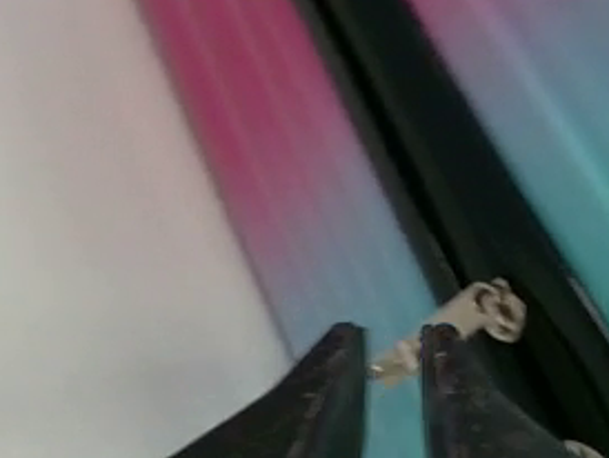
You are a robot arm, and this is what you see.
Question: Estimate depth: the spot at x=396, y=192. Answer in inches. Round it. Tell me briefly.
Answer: 10 inches.

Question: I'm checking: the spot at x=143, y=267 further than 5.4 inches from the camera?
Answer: yes

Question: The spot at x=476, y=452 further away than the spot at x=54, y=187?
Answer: no

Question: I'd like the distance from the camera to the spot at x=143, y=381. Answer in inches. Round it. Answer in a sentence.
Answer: It's 12 inches away.

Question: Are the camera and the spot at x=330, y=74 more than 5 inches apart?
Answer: yes

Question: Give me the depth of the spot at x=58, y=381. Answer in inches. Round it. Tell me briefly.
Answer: Somewhere near 11 inches.

